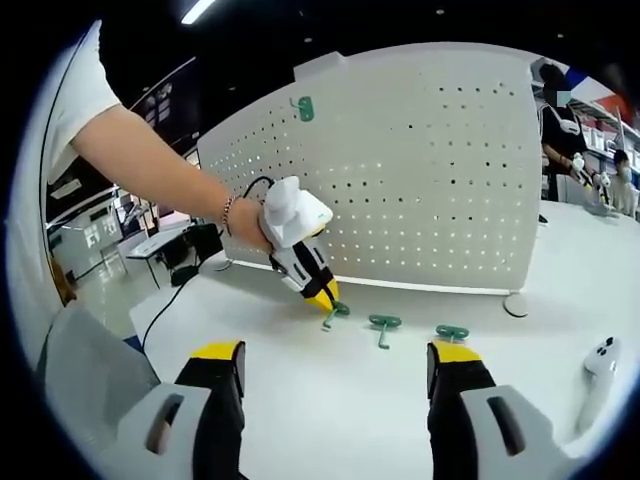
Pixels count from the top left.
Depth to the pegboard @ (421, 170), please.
25.7cm
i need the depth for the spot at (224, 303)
38.7cm
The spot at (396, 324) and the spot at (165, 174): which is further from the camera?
the spot at (396, 324)
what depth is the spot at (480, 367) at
6.5cm
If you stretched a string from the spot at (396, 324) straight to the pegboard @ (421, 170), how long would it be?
21.2cm
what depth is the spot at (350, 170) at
30.5cm
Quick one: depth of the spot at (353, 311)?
31.8cm
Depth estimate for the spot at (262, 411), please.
17.1cm
